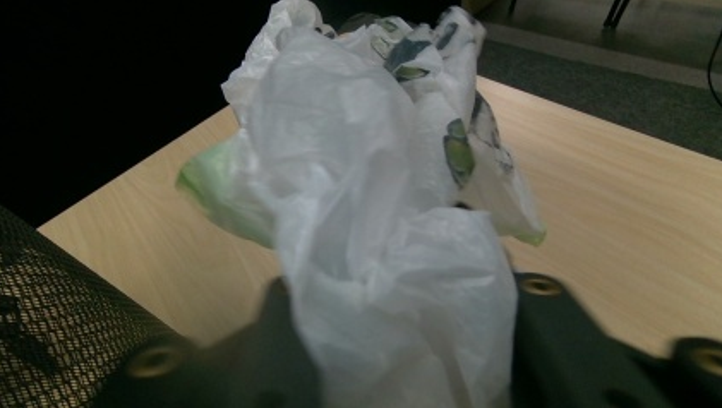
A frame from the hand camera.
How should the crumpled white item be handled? Grip it gently and move it slowly, since thin plastic can tear or snag.
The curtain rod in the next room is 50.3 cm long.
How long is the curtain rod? The curtain rod is 50.3 cm long.
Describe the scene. A crumpled, whitish plastic bag with green and dark printed patches is held up close to the camera by dark gripper parts. Behind it is a light wood tabletop, with a grey floor beyond. Black mesh is visible at the lower left.
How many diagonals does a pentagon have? A pentagon has five diagonals.
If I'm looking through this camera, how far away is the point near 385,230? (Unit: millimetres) 75 millimeters
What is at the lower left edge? Black mesh material
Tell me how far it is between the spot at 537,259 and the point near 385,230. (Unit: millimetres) 245 millimeters
